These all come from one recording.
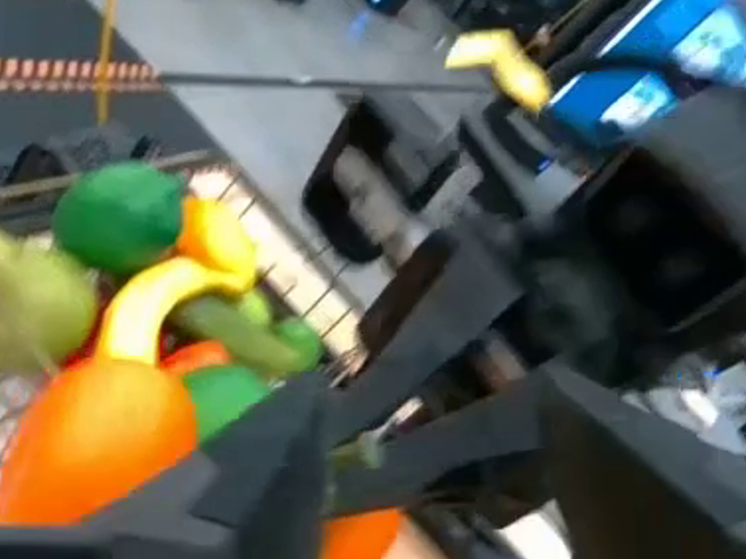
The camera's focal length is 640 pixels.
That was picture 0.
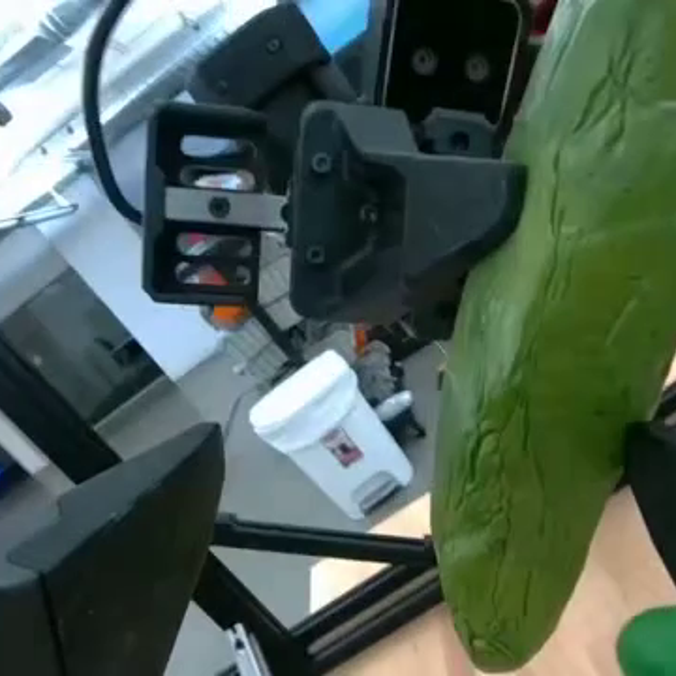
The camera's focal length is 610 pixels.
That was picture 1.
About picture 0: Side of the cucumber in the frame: left.
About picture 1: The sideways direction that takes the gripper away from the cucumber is left.
